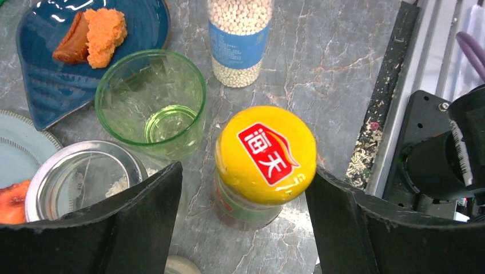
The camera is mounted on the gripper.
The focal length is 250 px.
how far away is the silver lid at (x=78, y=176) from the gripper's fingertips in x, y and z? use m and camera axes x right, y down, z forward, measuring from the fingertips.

-0.104, 0.005, 0.005

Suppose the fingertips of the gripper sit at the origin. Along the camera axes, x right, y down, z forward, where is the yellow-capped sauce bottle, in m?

0.009, -0.017, -0.066

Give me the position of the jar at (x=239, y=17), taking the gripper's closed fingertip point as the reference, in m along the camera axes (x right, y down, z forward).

-0.003, -0.114, 0.045

